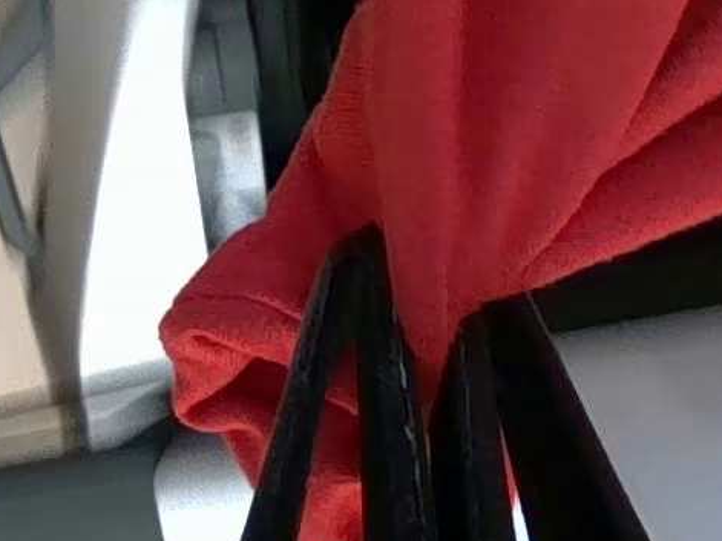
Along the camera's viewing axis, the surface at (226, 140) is 67 cm out.
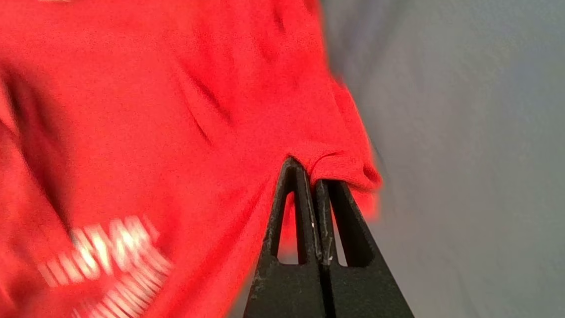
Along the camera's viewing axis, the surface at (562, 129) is 20 cm out.
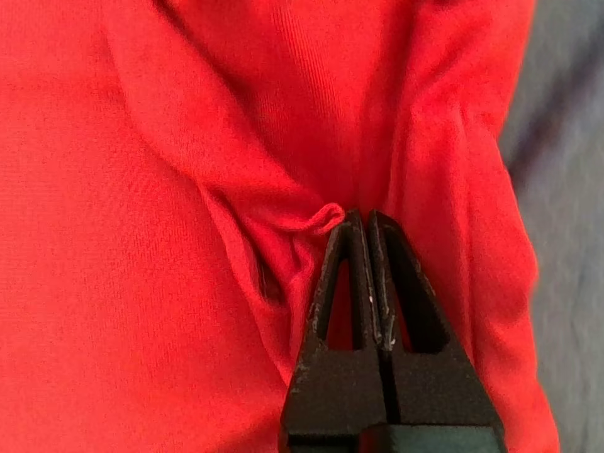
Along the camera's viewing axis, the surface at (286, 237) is 12 cm out.
